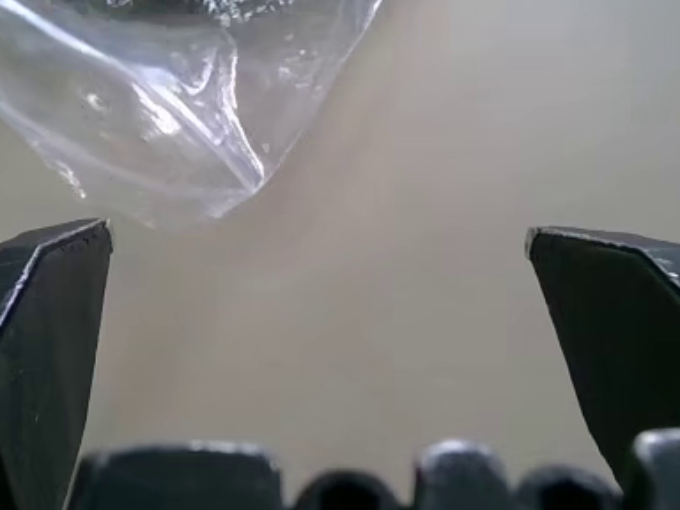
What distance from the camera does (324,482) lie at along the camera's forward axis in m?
0.06

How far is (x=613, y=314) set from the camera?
0.275 feet

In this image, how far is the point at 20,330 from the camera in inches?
2.53

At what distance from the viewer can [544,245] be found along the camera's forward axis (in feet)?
0.34

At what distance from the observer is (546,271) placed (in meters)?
0.10

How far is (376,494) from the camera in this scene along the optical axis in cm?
5.5

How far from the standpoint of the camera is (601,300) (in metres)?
0.09

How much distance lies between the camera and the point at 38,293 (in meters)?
0.07

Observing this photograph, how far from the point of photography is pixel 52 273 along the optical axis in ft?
0.24
